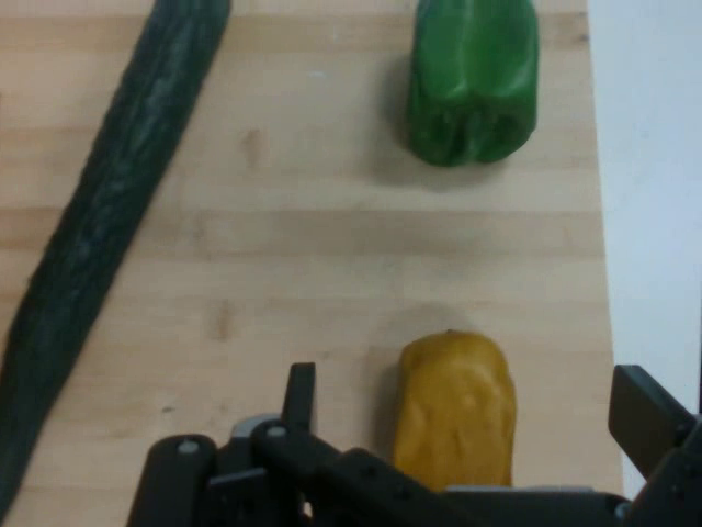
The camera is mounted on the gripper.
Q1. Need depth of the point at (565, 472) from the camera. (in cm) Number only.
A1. 31.2

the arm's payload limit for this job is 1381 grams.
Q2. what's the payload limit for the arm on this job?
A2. 1381 grams

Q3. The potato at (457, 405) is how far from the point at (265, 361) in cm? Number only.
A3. 10.6

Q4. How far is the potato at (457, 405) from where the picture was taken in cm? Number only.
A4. 27.3

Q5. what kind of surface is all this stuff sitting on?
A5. it's on a light wooden board with a visible grain.

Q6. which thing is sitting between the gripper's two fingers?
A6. the lumpy mustard-yellow thing

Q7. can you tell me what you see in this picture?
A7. a black gripper is reaching in from the bottom, over a wooden surface. there's a long dark green cucumber-like thing on the left, a shiny green pepper near the top, and a lumpy mustard-yellow thing lower down. a plain white area runs along the right side.

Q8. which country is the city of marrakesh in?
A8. marrakesh is in morocco.

